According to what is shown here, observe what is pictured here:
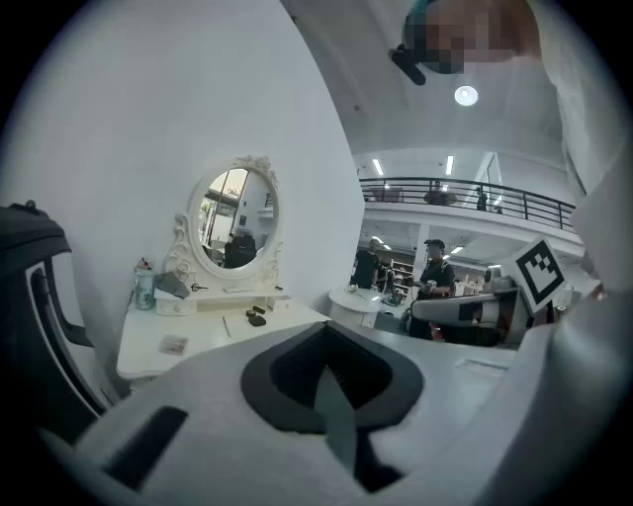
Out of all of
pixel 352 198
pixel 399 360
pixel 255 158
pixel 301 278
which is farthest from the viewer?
pixel 352 198

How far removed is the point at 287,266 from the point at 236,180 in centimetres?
67.1

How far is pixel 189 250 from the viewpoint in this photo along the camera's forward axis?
1.814 ft

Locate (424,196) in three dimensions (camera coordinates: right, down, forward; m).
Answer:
(2.801, -1.472, 3.427)

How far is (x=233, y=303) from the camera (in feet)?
2.295

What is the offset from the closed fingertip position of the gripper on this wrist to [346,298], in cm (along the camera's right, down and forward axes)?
(26.4, 45.3, 140.1)

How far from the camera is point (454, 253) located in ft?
13.081

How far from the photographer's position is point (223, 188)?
2.164 feet

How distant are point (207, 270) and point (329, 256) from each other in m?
1.171

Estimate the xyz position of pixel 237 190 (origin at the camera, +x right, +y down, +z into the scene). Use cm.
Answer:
(-45.5, -33.4, 73.0)

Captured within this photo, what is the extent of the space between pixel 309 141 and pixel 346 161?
708mm

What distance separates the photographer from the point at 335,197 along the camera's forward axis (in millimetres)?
1503

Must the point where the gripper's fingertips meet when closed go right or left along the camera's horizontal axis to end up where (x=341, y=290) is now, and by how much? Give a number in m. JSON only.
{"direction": "right", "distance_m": 0.259}

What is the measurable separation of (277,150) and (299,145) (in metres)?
0.225

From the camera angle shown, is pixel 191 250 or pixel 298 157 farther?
pixel 298 157

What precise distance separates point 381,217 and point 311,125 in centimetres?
325.1

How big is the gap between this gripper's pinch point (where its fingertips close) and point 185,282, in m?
0.783

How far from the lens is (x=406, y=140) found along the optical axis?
355.9 cm

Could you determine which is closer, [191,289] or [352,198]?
[191,289]

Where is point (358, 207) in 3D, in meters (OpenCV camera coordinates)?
(0.539, -0.623, 2.050)

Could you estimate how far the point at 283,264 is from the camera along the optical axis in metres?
1.070

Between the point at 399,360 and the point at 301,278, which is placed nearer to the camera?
the point at 399,360

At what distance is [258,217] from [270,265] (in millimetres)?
314

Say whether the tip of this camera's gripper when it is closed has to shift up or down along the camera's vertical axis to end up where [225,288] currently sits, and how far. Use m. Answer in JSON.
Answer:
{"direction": "down", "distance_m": 0.141}

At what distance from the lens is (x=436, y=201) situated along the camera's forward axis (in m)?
3.274

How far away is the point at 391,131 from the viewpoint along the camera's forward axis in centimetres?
354.2

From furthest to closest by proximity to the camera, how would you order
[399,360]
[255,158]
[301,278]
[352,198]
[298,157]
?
[352,198]
[301,278]
[298,157]
[255,158]
[399,360]
